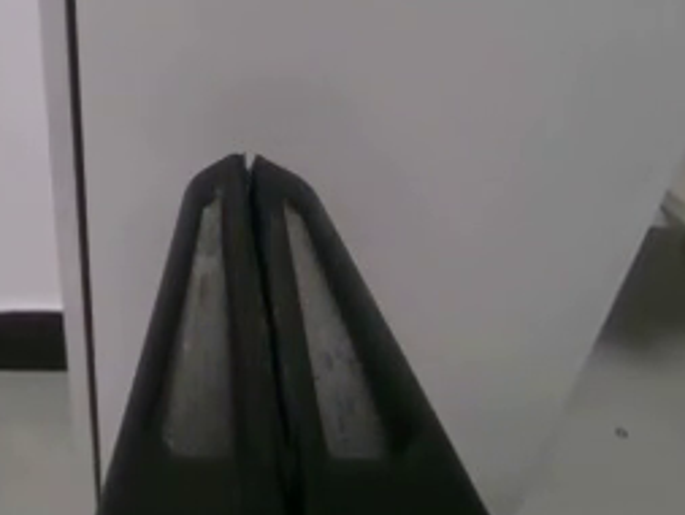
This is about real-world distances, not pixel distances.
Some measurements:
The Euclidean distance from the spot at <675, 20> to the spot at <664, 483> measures 36.8 cm.
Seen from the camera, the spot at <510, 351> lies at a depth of 41.8 cm.
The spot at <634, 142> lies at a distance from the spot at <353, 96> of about 10.9 cm.
